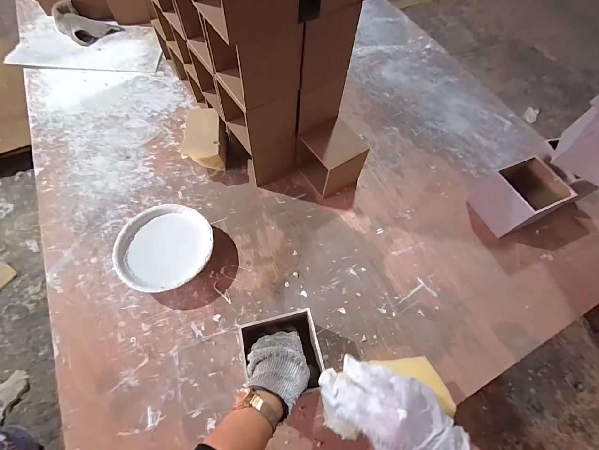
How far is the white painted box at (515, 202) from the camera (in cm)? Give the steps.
Endpoints: (479, 217), (558, 175)
Real span ≈ 19.4 cm
Apparent span = sqrt((558 - 479)^2 + (217 - 175)^2) = 89 px
Focal length ≈ 280 px
Depth = focal length * real span / apparent span = 280 * 19.4 / 89 = 61.0 cm
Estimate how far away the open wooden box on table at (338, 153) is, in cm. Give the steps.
Endpoints: (302, 174), (360, 138)
Real span ≈ 15.7 cm
Apparent span = sqrt((360 - 302)^2 + (174 - 138)^2) = 68 px
Depth = focal length * real span / apparent span = 280 * 15.7 / 68 = 64.6 cm
